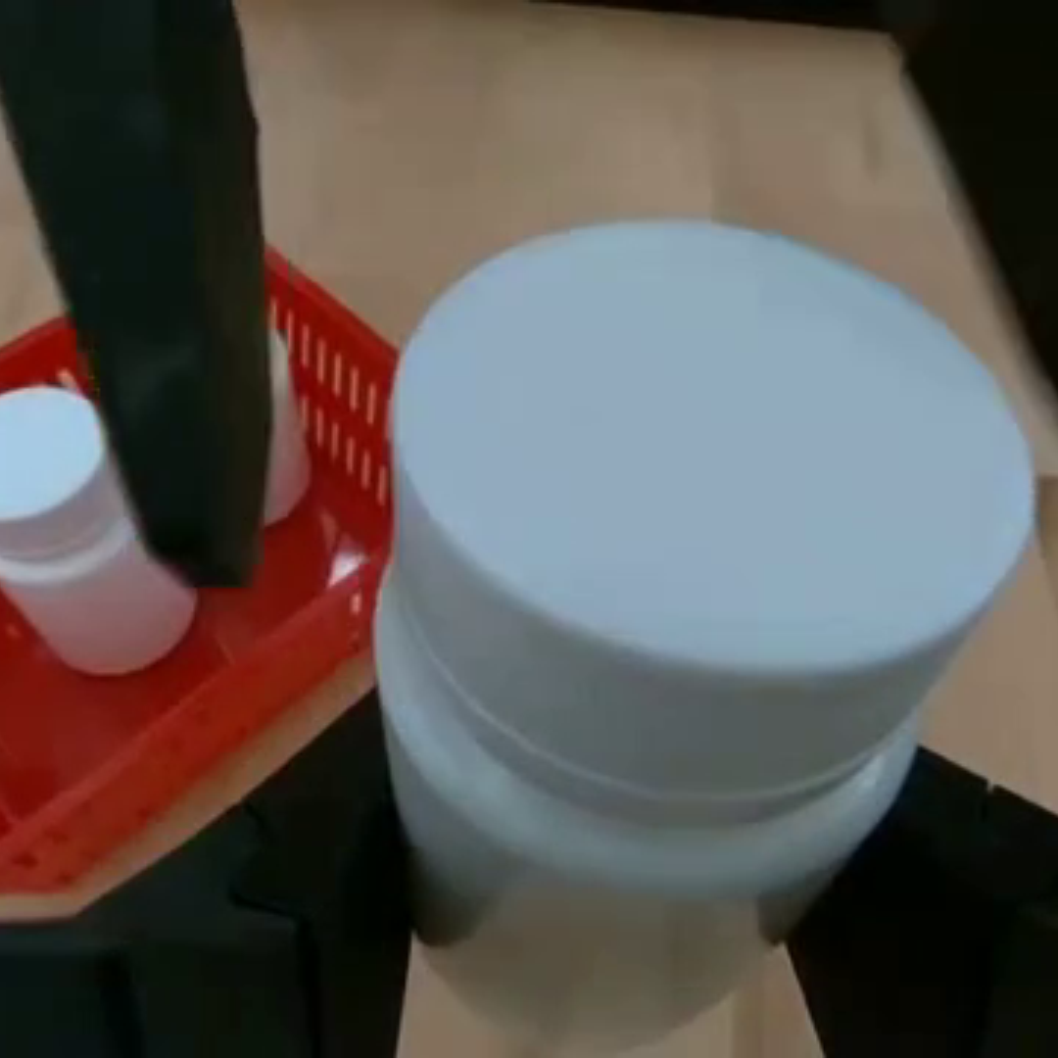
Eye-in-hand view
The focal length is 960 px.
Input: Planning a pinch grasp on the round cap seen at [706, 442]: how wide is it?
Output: 1.2 in
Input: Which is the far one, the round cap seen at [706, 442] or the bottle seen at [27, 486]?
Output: the bottle
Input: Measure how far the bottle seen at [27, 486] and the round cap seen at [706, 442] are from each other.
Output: 7.0 in
